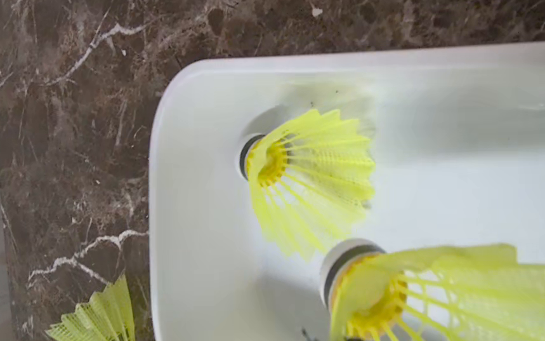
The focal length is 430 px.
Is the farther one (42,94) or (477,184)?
(42,94)

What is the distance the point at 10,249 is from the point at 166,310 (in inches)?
18.62

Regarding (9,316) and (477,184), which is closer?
(477,184)

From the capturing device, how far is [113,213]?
0.412 metres

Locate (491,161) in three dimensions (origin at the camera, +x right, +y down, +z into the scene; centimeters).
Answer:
(9.0, -0.3, 16.4)

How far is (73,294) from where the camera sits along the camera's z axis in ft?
1.609

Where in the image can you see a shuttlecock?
(459,322)

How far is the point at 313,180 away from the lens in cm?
22.0

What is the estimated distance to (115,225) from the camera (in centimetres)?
41.2

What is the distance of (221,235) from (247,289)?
1.39 inches

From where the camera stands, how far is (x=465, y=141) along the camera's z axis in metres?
0.170

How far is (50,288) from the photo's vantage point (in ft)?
1.756

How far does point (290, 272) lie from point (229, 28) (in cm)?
14.6

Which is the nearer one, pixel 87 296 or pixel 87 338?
pixel 87 338

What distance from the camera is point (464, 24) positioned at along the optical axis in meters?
0.167

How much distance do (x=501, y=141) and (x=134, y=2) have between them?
299 mm

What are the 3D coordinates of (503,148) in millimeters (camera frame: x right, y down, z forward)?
(93, -8, 160)

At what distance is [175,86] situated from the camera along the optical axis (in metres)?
0.205
